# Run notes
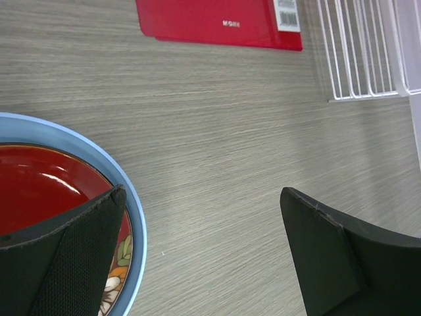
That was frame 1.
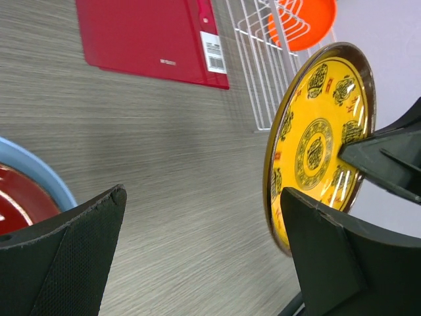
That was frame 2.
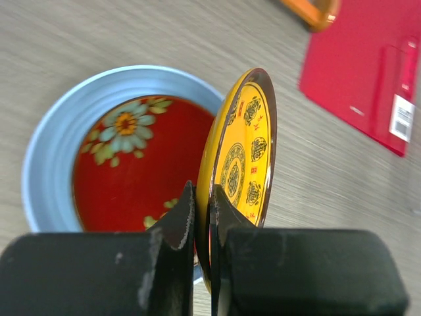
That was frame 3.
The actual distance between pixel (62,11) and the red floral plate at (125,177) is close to 15.6 cm.
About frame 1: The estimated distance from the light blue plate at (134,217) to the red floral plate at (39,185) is 7.4 cm.
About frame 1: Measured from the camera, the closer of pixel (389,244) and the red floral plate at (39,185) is pixel (389,244).
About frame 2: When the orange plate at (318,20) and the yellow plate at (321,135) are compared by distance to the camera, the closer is the yellow plate.
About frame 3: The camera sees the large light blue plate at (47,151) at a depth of 19.6 cm.
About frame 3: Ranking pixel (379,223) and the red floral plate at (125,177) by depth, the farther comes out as pixel (379,223).
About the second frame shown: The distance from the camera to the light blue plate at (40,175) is 20.5 cm.
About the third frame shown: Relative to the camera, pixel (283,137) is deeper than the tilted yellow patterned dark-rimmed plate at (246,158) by 11.5 cm.
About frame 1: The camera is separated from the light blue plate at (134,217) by 21.3 cm.
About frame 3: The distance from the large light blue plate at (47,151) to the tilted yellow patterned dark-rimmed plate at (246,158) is 15.5 cm.
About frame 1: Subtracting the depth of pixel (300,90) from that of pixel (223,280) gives -9.3 cm.
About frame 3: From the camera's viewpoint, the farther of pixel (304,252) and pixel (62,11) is pixel (62,11).
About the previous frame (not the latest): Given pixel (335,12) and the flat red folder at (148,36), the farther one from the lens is pixel (335,12).
